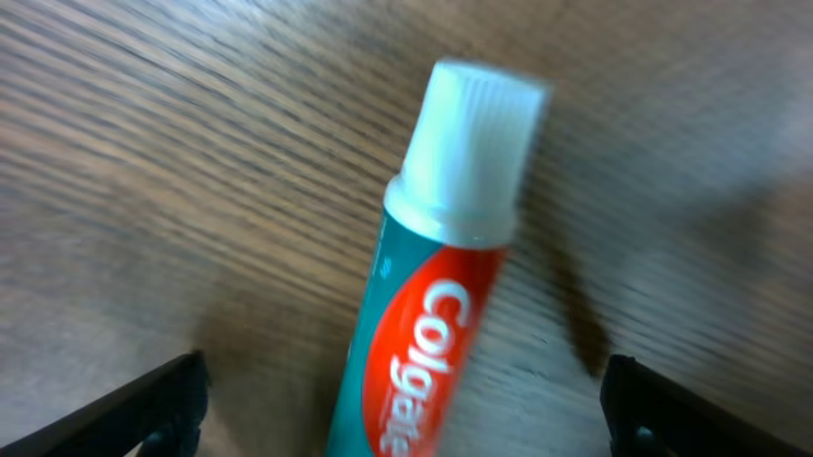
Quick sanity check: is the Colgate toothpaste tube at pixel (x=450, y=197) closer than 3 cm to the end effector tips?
no
